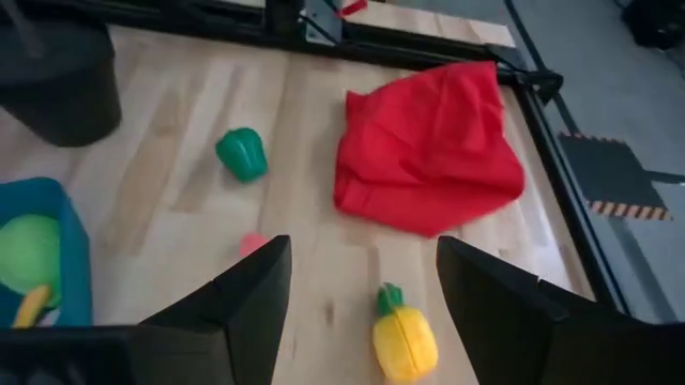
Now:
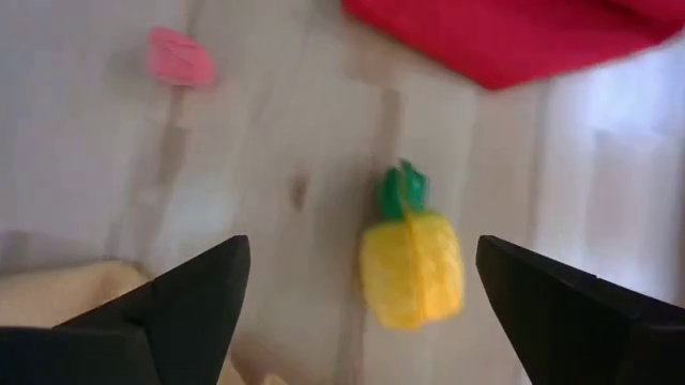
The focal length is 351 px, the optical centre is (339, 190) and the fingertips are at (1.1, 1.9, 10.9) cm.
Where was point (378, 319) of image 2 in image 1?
[390, 376]
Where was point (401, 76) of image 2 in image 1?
[376, 239]
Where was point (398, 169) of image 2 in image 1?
[384, 287]
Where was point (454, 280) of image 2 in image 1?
[428, 341]
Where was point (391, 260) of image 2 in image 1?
[389, 333]
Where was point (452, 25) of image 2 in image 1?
[397, 208]
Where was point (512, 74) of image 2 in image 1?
[436, 226]
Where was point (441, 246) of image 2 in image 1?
[416, 321]
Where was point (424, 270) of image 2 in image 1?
[409, 335]
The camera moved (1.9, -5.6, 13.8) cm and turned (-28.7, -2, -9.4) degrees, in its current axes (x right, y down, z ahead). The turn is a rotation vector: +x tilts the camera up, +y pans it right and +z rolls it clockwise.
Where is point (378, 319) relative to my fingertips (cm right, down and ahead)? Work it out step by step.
In image 1: (390, 376)
Lens distortion: small
Without the rotation = (390, 376) rotated by (28.7, 2, 9.4) degrees = (382, 192)
Disparity in y = 192 - 319 = -127 px
Pixels from centre = 192 - 190 = 2 px
Depth = (focal length * move down - pixels from centre * move ahead) / disparity = (351 * (-5.6) - 2 * 13.8) / (-127) = (-1965.6 - 27.6) / (-127) = -1993.2 / (-127) = 15.7 cm
Right of the camera = (x - centre x) * depth / focal length = (378 - 339) * 15.7 / 351 = 1.7 cm
Down from the camera = (y - centre y) * depth / focal length = (319 - 190) * 15.7 / 351 = 5.8 cm
Offset = (right, down, depth) - fingertips = (1.7, 5.8, 15.7) - (1.1, 1.9, 10.9) = (0.6, 3.9, 4.8) cm
Between the fingers? no
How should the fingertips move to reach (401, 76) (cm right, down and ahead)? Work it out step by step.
In image 1: (376, 239)
Lens distortion: small, but the shift is too small to rely on once the turn is undone
Depth ≈ 20.2 cm
Right of the camera = (x - centre x) * depth / focal length = (401 - 339) * 20.2 / 351 = 3.6 cm
Down from the camera = (y - centre y) * depth / focal length = (76 - 190) * 20.2 / 351 = -6.6 cm
Offset = (right, down, depth) - fingertips = (3.6, -6.6, 20.2) - (1.1, 1.9, 10.9) = (2.5, -8.5, 9.3) cm
Between the fingers? no
